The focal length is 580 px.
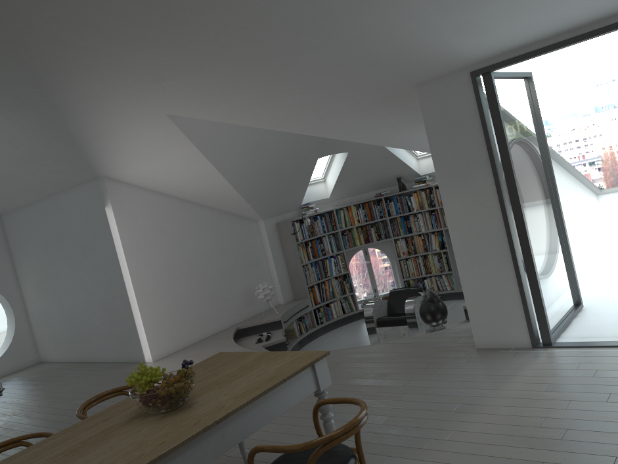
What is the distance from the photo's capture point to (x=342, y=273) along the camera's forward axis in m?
10.4

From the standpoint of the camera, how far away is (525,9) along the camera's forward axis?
4.05m

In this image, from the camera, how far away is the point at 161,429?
9.50 feet

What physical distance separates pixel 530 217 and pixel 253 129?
2000 cm

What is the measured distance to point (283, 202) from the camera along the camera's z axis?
32.2 ft

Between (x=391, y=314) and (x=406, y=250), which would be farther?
(x=406, y=250)

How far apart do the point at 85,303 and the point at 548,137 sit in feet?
58.8

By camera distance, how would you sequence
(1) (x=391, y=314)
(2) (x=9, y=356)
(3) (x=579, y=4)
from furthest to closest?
(2) (x=9, y=356), (1) (x=391, y=314), (3) (x=579, y=4)

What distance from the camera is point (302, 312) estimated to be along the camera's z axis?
9.71 metres

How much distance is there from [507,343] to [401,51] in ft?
8.78

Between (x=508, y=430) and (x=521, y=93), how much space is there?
18.3 m

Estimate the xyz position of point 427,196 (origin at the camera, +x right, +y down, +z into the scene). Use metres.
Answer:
(2.06, -0.62, 10.12)

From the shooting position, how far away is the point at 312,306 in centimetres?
1000

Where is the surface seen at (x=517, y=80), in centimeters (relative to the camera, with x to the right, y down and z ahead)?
(720, -523, 1991)

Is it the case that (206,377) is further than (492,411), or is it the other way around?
(492,411)

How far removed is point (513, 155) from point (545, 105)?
4247 mm

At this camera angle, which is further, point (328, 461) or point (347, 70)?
point (347, 70)

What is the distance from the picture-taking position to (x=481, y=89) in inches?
190

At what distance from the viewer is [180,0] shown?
409cm

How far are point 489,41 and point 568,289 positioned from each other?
407 inches

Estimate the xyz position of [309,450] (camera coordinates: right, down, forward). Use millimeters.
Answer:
(4, 1104, 2963)

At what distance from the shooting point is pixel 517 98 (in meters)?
19.8

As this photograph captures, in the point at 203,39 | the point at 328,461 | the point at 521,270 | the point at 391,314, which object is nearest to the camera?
the point at 328,461
